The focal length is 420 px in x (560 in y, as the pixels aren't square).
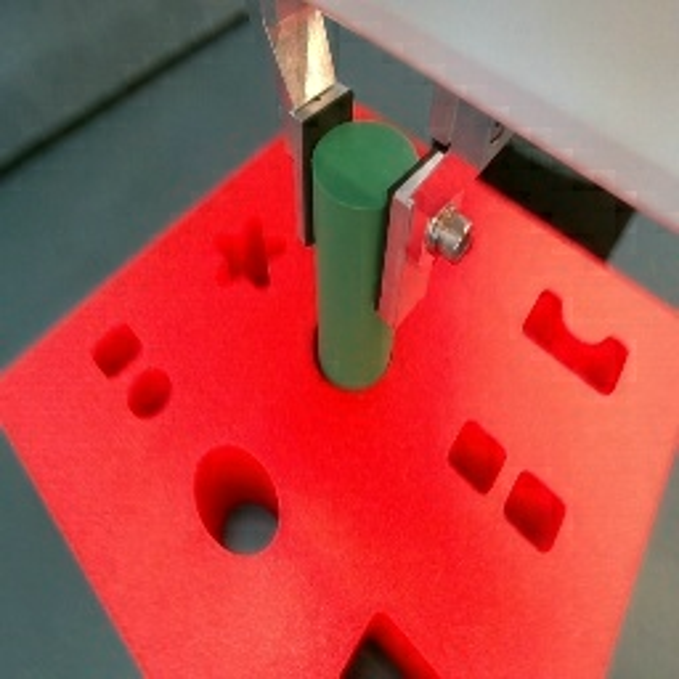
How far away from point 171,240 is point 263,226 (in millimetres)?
47

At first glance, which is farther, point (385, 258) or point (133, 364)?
point (133, 364)

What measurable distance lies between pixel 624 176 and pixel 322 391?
0.411 ft

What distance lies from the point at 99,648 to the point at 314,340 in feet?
0.445

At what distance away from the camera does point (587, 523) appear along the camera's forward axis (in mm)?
149

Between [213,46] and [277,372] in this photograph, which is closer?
[277,372]

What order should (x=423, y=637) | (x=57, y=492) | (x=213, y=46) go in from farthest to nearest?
(x=213, y=46) → (x=57, y=492) → (x=423, y=637)

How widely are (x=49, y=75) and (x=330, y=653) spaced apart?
1.194 ft

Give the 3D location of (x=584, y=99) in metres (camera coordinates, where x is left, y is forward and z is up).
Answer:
(-0.038, 0.062, 0.027)

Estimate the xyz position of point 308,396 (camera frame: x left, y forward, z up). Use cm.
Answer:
(0.9, 17.2, -1.7)

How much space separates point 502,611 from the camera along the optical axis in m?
0.137

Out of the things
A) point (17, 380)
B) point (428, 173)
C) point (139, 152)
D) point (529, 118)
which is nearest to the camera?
point (529, 118)

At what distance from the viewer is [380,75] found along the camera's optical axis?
36.5 centimetres

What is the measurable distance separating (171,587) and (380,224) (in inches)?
4.46

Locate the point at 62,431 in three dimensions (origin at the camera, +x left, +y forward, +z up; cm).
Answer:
(10.8, 16.5, -2.7)

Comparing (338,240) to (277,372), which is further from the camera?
(277,372)

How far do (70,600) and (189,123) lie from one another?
0.877 feet

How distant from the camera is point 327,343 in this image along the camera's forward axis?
0.159 metres

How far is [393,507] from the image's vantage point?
15.2 cm

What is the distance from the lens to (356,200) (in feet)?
0.383

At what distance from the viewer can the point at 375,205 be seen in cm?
11.6

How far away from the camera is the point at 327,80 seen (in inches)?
5.01

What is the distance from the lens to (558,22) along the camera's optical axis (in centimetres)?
6.1
